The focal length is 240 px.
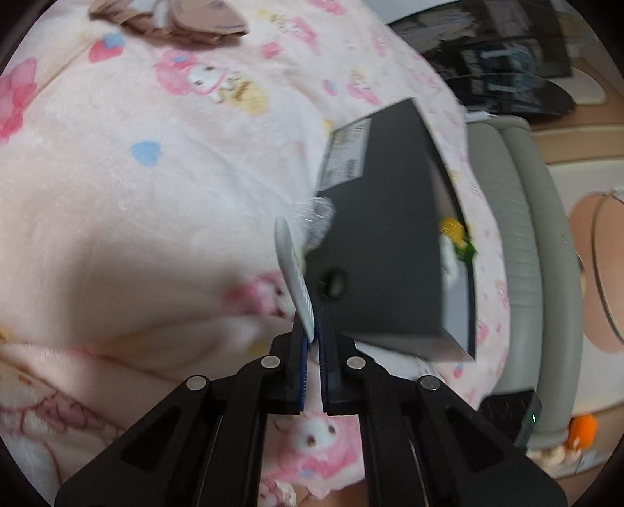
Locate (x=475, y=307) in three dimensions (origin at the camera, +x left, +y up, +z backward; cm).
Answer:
(-27.5, -8.6, -32.3)

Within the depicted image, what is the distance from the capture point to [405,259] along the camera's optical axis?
136 millimetres

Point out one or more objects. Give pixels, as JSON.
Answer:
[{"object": "crinkled clear wrapper", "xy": [316, 218]}]

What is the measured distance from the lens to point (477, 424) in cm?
4.2

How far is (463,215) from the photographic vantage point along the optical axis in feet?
1.13

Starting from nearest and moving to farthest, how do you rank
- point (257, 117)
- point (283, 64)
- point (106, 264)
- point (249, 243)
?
point (106, 264) < point (249, 243) < point (257, 117) < point (283, 64)

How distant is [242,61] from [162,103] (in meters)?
0.11

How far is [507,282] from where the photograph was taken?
2.038ft

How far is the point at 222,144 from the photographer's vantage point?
12.7cm

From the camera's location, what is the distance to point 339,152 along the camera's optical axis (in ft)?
0.76

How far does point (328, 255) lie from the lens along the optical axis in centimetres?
17.7

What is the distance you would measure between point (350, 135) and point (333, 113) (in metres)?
0.05

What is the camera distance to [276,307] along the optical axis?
0.453ft

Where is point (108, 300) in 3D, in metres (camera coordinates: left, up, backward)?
(0.079, -0.017, -0.068)

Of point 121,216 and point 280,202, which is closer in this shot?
point 121,216

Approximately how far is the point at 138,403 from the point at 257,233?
11.0 centimetres

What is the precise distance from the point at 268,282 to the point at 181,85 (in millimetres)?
141

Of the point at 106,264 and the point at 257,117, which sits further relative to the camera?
the point at 257,117
